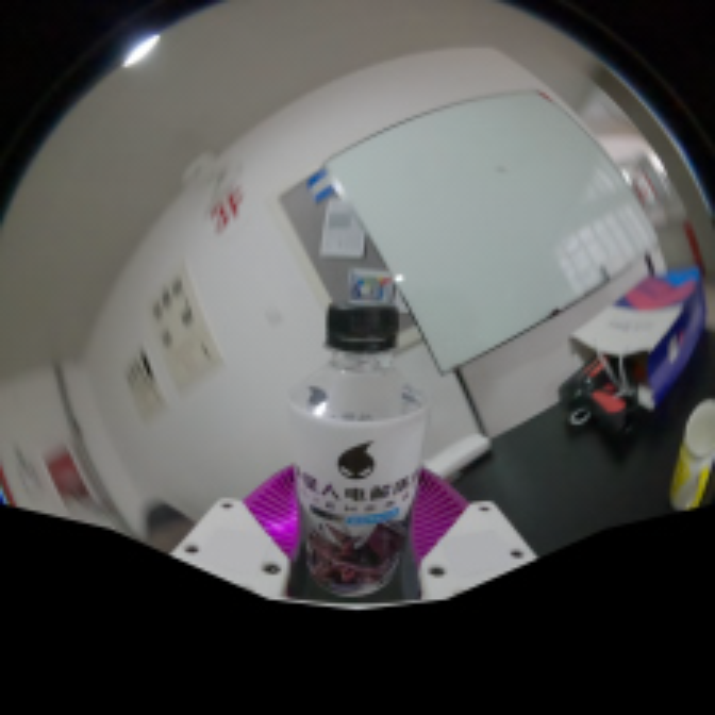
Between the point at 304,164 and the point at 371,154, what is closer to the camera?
the point at 371,154

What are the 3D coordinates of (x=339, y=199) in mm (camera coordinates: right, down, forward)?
(-88, -766, 1209)

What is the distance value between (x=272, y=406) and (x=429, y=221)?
1.227m

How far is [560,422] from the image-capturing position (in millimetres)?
409

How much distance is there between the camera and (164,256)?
1.552 metres

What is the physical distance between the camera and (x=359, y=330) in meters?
0.097

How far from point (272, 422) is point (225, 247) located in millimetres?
1068

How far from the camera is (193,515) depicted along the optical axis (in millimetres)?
2002

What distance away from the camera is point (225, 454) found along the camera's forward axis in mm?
1679

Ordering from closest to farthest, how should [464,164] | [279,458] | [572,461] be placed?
[572,461] < [464,164] < [279,458]

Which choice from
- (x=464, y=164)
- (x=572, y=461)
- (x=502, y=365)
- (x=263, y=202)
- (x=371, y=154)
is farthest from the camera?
(x=263, y=202)

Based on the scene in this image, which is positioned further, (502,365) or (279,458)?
(279,458)

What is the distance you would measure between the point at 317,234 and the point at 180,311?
3.531 ft

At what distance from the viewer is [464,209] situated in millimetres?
758

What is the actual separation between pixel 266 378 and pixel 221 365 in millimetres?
332

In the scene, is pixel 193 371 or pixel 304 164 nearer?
pixel 304 164

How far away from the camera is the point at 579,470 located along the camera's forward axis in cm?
27.1

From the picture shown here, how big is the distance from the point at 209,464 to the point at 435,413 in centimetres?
164.1

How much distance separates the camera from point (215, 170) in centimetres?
117.4

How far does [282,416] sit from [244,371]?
34.0 cm

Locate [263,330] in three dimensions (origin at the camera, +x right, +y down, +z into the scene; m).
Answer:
(-0.509, -0.141, 1.441)

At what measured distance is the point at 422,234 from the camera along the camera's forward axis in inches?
31.73

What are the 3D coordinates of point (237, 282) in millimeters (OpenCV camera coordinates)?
(-675, -416, 1431)
